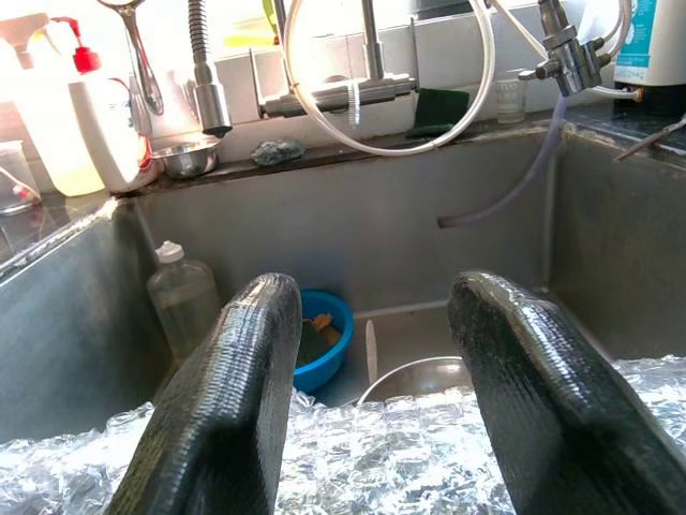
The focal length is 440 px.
1. Does the point at (x=229, y=28) appear closer to the camera than the point at (x=76, y=320) in this picture?
no
2. What's the camera depth reading for the point at (x=355, y=218), in cm? A rough figure will do.
54 cm
3. Find the distance between the point at (x=76, y=320) and the point at (x=271, y=215). (in cm) A rough figure will do.
24 cm
4. From this vantage point, how far off is the point at (x=255, y=263), in cm? A rough figure will do.
57 cm
5. How far away does the point at (x=271, y=215) sit from the point where this was shot, in cm? A rough figure will do.
54 cm
6. I'm checking: the point at (x=465, y=227) further than 100 cm from the camera?
no
7. Quick sanity check: the point at (x=177, y=111) more than 40 cm out from the camera?
yes
